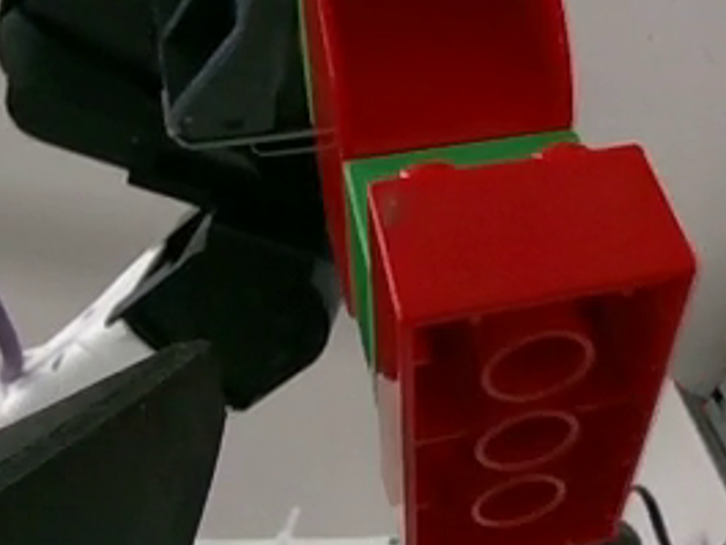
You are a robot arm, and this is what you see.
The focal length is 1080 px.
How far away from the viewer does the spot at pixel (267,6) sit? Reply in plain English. Looking through the camera, the spot at pixel (267,6) is about 19.1 cm away.
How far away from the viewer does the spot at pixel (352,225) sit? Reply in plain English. Looking through the camera, the spot at pixel (352,225) is about 13.9 cm away.
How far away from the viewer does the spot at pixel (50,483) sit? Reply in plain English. Looking through the camera, the spot at pixel (50,483) is about 10.9 cm away.
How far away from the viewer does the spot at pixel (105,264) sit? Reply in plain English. Looking through the camera, the spot at pixel (105,264) is about 72.9 cm away.
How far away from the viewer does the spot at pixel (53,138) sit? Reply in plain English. Looking through the camera, the spot at pixel (53,138) is about 37.2 cm away.
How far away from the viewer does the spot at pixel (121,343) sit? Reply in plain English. Looking through the camera, the spot at pixel (121,343) is about 39.4 cm away.
